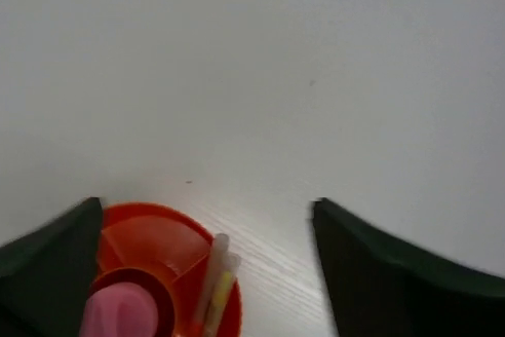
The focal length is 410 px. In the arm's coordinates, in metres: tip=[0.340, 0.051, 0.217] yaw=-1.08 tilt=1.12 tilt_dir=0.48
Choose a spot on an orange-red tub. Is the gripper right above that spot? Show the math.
Orange-red tub: pixel (232, 308)
Where the gripper would land: (206, 232)
Offset right in the picture: about 0.017 m
Offset up in the picture: about -0.052 m
Picture right, in the arm's axes = (cos(yaw), sin(yaw)) = (cos(-1.08), sin(-1.08)) = (0.471, -0.882)
Picture up, in the arm's axes = (-sin(yaw), cos(yaw)) = (0.882, 0.471)
Move = offset right * picture right + offset up * picture up = 0.017 * (0.471, -0.882) + (-0.052) * (0.882, 0.471) = (-0.038, -0.039) m
Goal = tip + move = (0.340, 0.051) + (-0.038, -0.039) = (0.302, 0.012) m
Length of the move = sqrt((-0.038)^2 + (-0.039)^2) = 0.054 m
Lined up (within 0.02 m)? 0.054 >= 0.02, so no
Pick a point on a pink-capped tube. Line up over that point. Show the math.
Pink-capped tube: pixel (121, 321)
Where the gripper would land: (206, 232)
Offset right in the picture: about -0.046 m
Offset up in the picture: about -0.049 m
Picture right, in the arm's axes = (cos(yaw), sin(yaw)) = (cos(-1.08), sin(-1.08)) = (0.471, -0.882)
Picture up, in the arm's axes = (-sin(yaw), cos(yaw)) = (0.882, 0.471)
Move = offset right * picture right + offset up * picture up = -0.046 * (0.471, -0.882) + (-0.049) * (0.882, 0.471) = (-0.065, 0.017) m
Goal = tip + move = (0.340, 0.051) + (-0.065, 0.017) = (0.275, 0.068) m
Length of the move = sqrt((-0.065)^2 + 0.017^2) = 0.067 m
Lined up before moving (within 0.02 m)? 0.067 >= 0.02, so no
